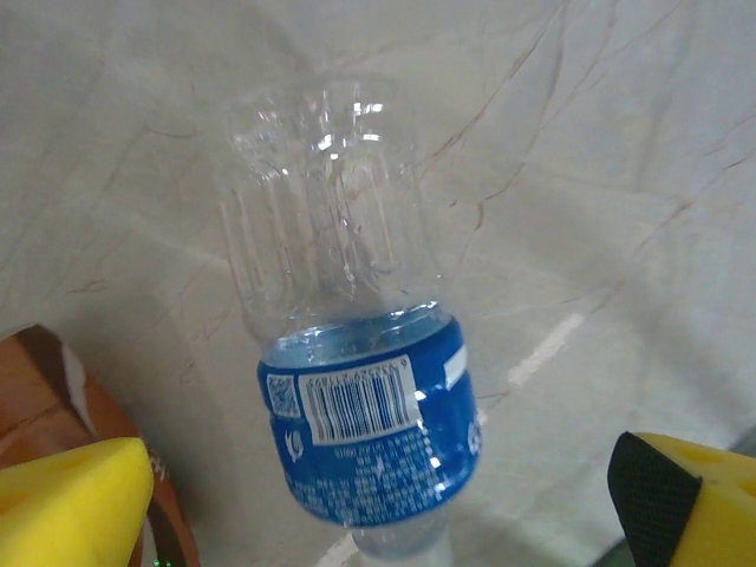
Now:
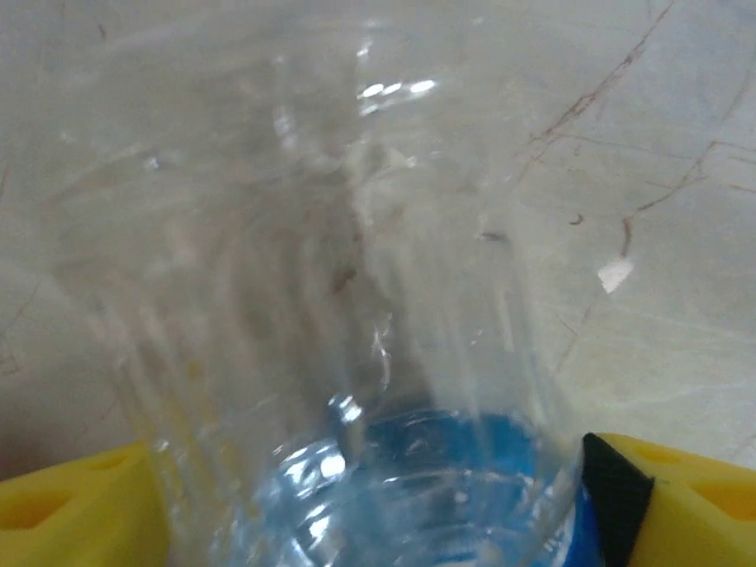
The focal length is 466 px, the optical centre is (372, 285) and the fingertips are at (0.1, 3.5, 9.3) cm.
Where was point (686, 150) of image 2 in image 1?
[509, 167]
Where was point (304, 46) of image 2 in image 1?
[333, 89]
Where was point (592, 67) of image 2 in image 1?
[458, 121]
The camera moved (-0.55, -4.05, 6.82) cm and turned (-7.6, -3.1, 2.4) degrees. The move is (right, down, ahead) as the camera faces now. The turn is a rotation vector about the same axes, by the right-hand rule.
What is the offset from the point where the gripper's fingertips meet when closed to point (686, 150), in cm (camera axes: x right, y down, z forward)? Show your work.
Same point in image 1: (509, 167)
Lens distortion: small
Corrected for the turn = (509, 167) rotated by (7.6, 3.1, -2.4) degrees = (537, 89)
Disparity in x = 537 - 686 = -149 px
Pixels from centre = 537 - 372 = 165 px
Depth = (focal length * move right - pixels from centre * move ahead) / disparity = (466 * (-0.55) - 165 * 6.82) / (-149) = (-256.3 - 1125.3) / (-149) = -1381.6 / (-149) = 9.3 cm
Right of the camera = (x - centre x) * depth / focal length = (686 - 372) * 9.3 / 466 = 6.3 cm
Down from the camera = (y - centre y) * depth / focal length = (150 - 285) * 9.3 / 466 = -2.7 cm
Offset = (right, down, depth) - fingertips = (6.3, -2.7, 9.3) - (0.1, 3.5, 9.3) = (6.2, -6.2, 0.0) cm
Is that point where the fingertips would close? no
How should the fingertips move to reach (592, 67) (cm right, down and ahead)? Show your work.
Same point in image 1: (458, 121)
Lens distortion: small
Corrected for the turn = (458, 121) rotated by (7.6, 3.1, -2.4) degrees = (482, 41)
Disparity in x = 482 - 592 = -110 px
Pixels from centre = 482 - 372 = 110 px
Depth = (focal length * move right - pixels from centre * move ahead) / disparity = (466 * (-0.55) - 110 * 6.82) / (-110) = (-256.3 - 750.2) / (-110) = -1006.5 / (-110) = 9.2 cm
Right of the camera = (x - centre x) * depth / focal length = (592 - 372) * 9.2 / 466 = 4.3 cm
Down from the camera = (y - centre y) * depth / focal length = (67 - 285) * 9.2 / 466 = -4.3 cm
Offset = (right, down, depth) - fingertips = (4.3, -4.3, 9.2) - (0.1, 3.5, 9.3) = (4.2, -7.8, -0.1) cm
Is that point where the fingertips would close? no
